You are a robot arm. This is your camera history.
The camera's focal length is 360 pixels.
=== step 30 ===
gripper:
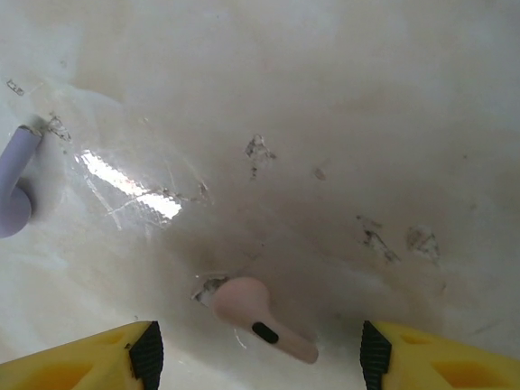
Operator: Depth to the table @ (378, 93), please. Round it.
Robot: 8 centimeters
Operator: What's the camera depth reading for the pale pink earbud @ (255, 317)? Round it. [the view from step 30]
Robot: 9 centimeters
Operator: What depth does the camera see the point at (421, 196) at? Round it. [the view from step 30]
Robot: 9 centimeters
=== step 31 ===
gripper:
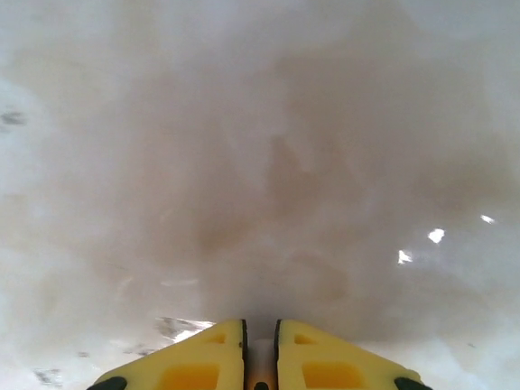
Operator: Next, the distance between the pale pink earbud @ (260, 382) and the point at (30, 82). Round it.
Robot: 9 centimeters
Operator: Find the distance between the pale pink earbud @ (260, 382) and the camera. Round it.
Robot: 9 centimeters
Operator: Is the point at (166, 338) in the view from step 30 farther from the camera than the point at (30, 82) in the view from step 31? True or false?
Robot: True
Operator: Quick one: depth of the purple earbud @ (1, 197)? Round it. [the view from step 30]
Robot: 9 centimeters
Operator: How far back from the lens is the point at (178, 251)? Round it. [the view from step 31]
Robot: 9 centimeters
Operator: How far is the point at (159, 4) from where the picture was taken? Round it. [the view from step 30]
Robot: 8 centimeters
